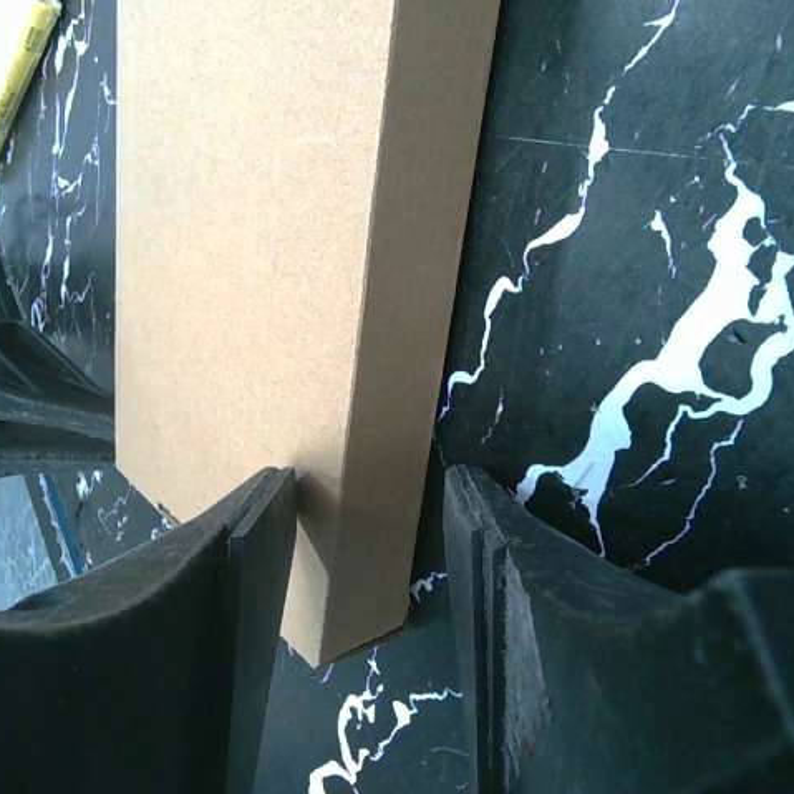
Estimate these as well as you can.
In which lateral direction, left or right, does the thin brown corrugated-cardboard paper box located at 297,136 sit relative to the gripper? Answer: left
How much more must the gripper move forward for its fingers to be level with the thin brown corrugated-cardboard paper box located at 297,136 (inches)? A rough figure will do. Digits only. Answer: 2
